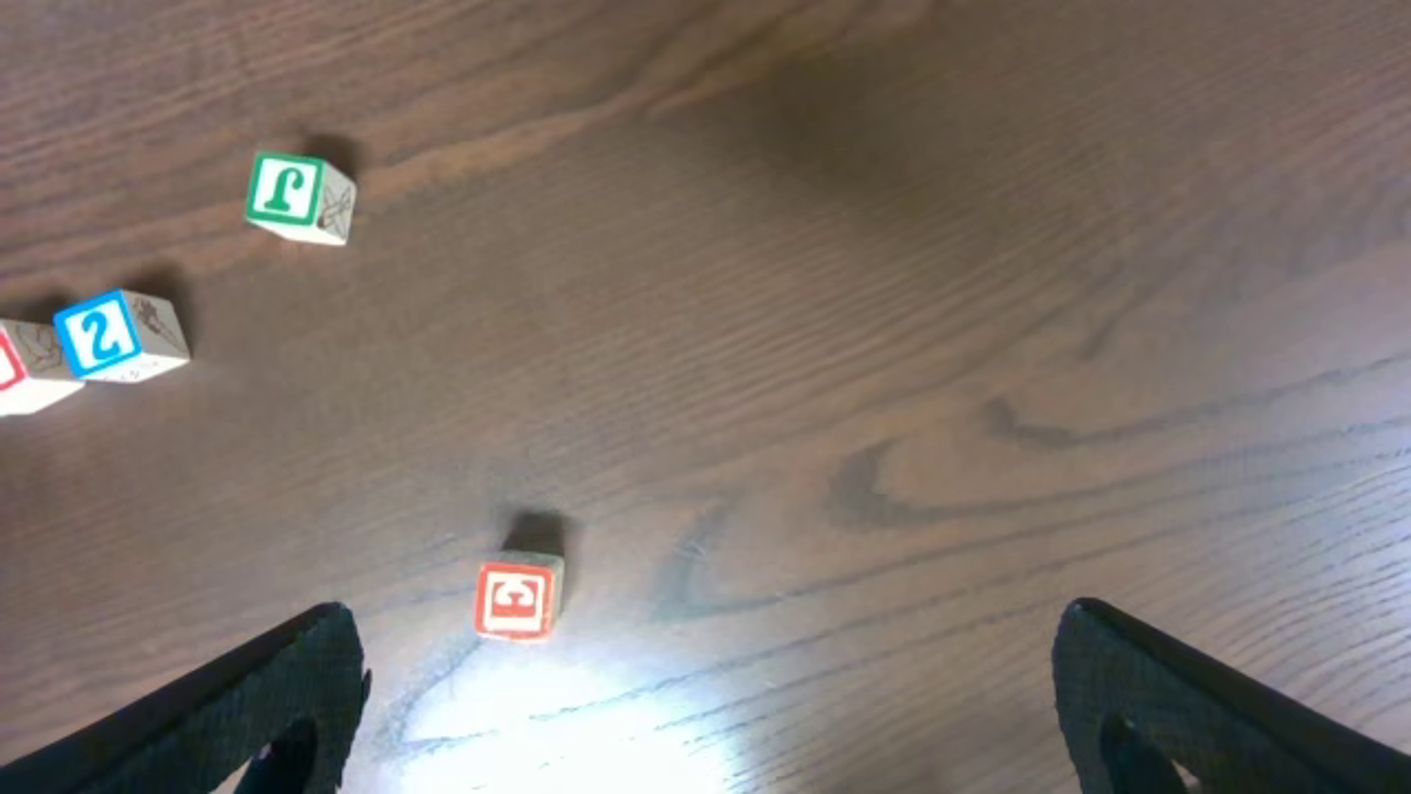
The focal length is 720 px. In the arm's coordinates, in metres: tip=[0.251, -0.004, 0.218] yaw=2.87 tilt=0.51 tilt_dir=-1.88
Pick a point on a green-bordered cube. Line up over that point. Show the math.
Green-bordered cube: pixel (296, 197)
Where the gripper would land: (691, 512)
Error right in the image ≈ -0.166 m
Error up in the image ≈ 0.133 m
Image right, in the arm's axes = (cos(yaw), sin(yaw)) = (cos(2.87), sin(2.87)) = (-0.963, 0.268)
Image up, in the arm's axes = (-sin(yaw), cos(yaw)) = (-0.268, -0.963)
Move = error right × image right + error up × image up = -0.166 × (-0.963, 0.268) + 0.133 × (-0.268, -0.963) = (0.124, -0.173) m
New position = tip + move = (0.251, -0.004) + (0.124, -0.173) = (0.375, -0.177) m
Distance to move = √(0.124² + (-0.173)²) = 0.213 m
Lined up to begin with (within 0.02 m)? 0.213 ≥ 0.02, so no
